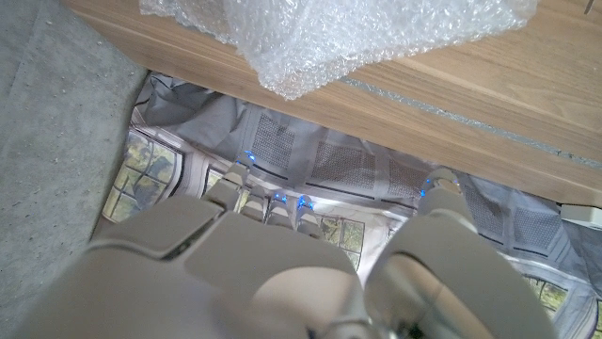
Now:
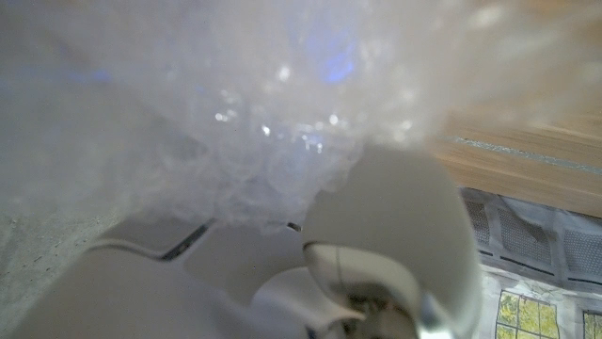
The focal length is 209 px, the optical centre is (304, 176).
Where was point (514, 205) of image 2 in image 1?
[478, 184]
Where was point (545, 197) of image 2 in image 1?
[504, 176]
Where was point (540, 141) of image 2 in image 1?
[505, 116]
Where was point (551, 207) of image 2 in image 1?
[509, 187]
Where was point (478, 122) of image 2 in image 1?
[457, 93]
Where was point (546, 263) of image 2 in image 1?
[498, 234]
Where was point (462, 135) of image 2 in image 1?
[442, 106]
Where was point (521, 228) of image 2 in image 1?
[482, 203]
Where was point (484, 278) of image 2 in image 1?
hidden
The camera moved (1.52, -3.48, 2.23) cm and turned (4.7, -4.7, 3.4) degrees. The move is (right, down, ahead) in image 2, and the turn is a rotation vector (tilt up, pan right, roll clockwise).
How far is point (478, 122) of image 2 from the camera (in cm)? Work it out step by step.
In image 1: (457, 93)
Lens distortion: small, but non-square pixels can throw off triangulation
Estimated depth ≈ 25.9 cm
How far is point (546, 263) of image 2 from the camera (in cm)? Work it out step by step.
In image 1: (498, 234)
Lens distortion: small, but non-square pixels can throw off triangulation
Estimated depth ≈ 54.7 cm
